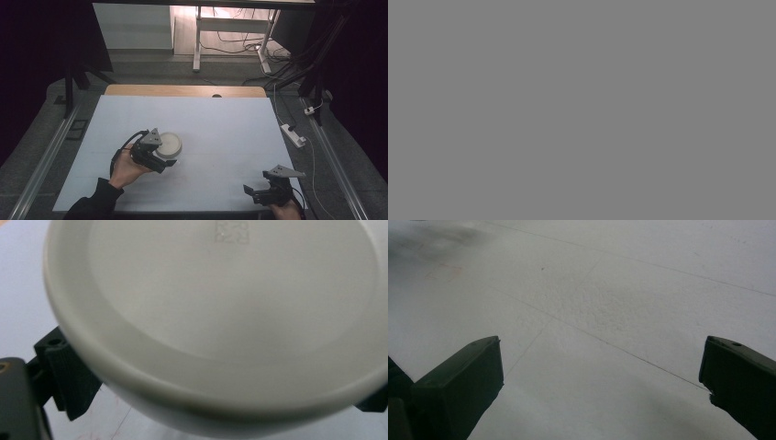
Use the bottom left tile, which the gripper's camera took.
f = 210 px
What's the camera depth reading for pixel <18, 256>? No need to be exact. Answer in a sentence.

It's about 27 cm away.

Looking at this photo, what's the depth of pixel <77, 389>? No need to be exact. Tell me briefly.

8 cm from the camera.

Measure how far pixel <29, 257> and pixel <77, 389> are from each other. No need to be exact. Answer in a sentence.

They're about 27 cm apart.

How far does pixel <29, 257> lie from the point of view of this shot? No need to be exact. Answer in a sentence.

Pixel <29, 257> sits about 27 cm away.

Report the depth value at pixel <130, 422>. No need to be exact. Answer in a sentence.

Its depth is about 17 cm.

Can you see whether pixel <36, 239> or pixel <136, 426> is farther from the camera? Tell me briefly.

Probably pixel <36, 239>.

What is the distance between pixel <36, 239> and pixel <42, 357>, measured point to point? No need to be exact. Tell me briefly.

Estimated: 29 cm.

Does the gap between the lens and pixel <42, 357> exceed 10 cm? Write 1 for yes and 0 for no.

0

